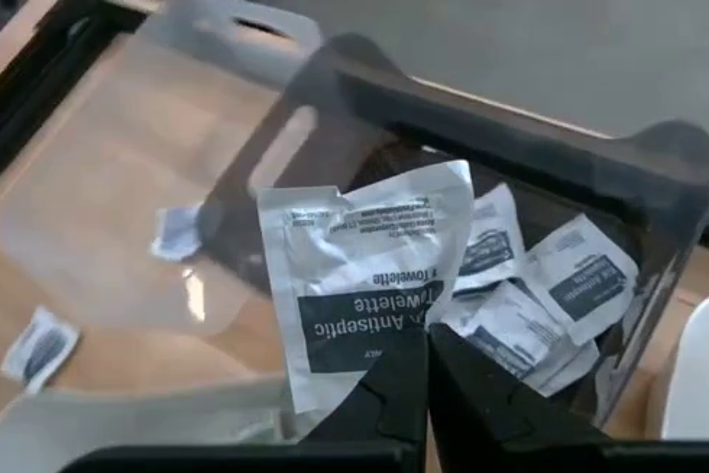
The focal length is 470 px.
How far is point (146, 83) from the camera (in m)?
0.42
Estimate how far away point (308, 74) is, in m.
0.25
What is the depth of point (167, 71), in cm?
41.3
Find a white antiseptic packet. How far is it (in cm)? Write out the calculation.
Pixel: (495, 250)
Opposite edges: (486, 285), (509, 187)
Size in the image = √((509 - 486)² + (285 - 187)²) = 101 px
Physical size ≈ 5.6 cm
Distance from the camera = focal length · physical size / size in the image = 470 · 5.6 / 101 = 26.1 cm
